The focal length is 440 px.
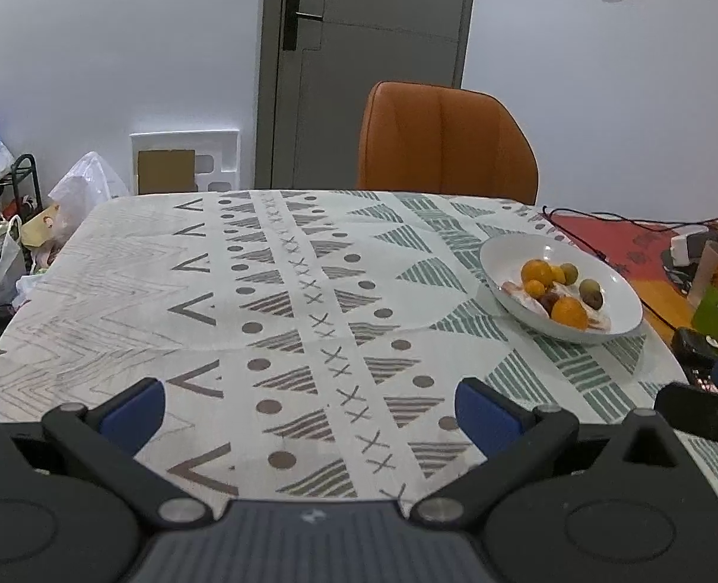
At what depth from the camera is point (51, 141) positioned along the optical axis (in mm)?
1447

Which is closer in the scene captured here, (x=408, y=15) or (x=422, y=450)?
(x=422, y=450)

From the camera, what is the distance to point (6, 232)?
1.227 metres

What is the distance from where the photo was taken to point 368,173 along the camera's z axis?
0.838m

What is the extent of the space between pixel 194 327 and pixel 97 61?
162.2 cm

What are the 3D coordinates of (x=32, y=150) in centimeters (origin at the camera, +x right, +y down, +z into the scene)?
(-138.0, -59.9, 143.1)

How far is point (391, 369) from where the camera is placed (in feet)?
1.175

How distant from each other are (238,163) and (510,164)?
1171 mm

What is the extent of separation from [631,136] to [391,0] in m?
1.132

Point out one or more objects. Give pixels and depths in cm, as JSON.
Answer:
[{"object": "orange chair", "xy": [444, 145], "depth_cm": 97.2}, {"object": "table", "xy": [151, 260], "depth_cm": 44.2}, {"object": "black rack", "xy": [32, 174], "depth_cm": 145.5}, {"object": "grey door", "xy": [364, 29], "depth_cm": 158.0}]

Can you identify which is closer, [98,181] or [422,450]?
[422,450]

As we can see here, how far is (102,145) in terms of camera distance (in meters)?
1.537

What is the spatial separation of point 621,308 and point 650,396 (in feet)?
0.404

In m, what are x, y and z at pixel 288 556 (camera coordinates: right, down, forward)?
(-0.008, 0.035, 0.051)

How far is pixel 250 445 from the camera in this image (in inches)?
10.75

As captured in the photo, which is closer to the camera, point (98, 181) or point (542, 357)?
point (542, 357)

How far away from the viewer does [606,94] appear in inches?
40.65

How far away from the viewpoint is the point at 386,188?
0.869 meters
